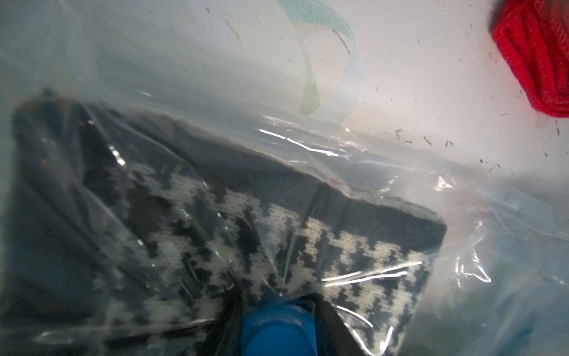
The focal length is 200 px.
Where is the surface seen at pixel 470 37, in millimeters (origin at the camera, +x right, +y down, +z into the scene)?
(156, -114, 164)

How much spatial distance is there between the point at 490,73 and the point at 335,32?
0.156 metres

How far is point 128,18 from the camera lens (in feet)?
0.304

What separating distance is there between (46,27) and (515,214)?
361mm

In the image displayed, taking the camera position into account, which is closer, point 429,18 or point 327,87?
point 327,87

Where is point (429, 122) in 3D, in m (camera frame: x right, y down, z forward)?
(0.116, -0.046, 0.155)

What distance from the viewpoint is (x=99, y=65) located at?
0.297 ft

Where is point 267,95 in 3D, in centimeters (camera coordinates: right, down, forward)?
(-0.7, -4.8, 11.5)

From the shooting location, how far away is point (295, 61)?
11.9cm

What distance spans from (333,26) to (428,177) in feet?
0.412

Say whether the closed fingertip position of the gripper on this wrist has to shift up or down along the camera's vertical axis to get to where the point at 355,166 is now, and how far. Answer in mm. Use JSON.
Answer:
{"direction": "up", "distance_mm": 62}

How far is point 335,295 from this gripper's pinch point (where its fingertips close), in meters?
0.028

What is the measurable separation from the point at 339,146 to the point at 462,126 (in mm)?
121

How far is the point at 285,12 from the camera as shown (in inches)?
4.54

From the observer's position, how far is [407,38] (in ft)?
0.472

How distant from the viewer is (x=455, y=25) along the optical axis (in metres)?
0.158

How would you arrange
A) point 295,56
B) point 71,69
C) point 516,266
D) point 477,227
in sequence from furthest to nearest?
point 516,266
point 477,227
point 295,56
point 71,69

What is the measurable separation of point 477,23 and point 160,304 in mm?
288

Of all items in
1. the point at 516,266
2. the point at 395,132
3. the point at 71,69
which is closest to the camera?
the point at 71,69

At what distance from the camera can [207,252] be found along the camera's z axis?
0.298ft

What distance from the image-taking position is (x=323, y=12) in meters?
0.123

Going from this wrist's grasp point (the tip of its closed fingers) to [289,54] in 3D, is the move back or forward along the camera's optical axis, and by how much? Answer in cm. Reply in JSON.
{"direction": "forward", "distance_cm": 2.2}

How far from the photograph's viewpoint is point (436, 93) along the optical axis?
0.510 ft

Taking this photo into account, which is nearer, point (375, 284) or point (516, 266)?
point (375, 284)

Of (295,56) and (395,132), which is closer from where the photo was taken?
(295,56)

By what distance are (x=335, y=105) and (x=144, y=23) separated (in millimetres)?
109

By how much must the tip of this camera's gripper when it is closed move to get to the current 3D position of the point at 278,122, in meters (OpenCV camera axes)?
(-0.002, -0.085, 0.023)
